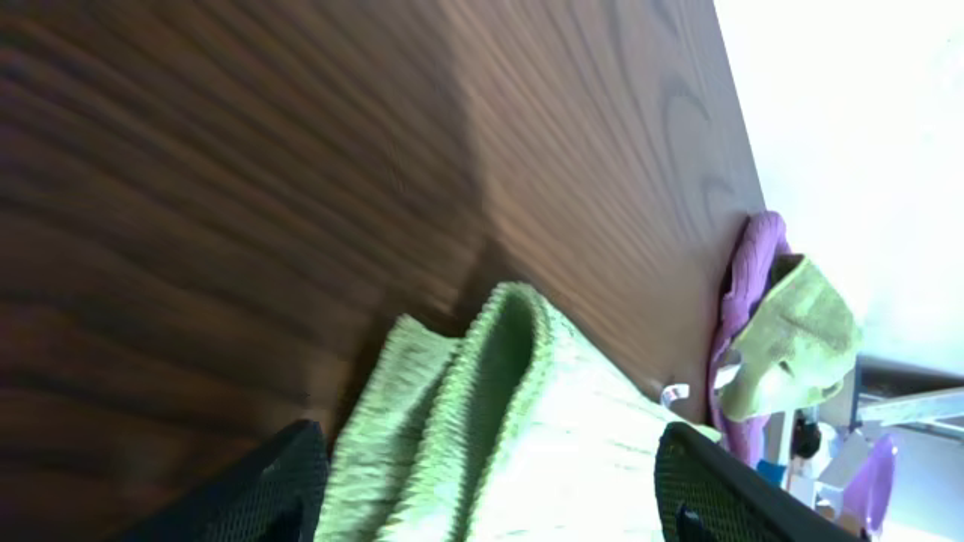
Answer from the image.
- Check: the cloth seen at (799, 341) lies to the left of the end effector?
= no
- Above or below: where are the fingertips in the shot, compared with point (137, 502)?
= above
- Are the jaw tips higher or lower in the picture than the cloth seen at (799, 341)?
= lower
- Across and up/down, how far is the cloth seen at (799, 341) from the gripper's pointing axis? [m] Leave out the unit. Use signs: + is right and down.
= 0.265, 0.163
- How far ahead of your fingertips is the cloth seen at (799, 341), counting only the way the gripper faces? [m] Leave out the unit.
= 0.275
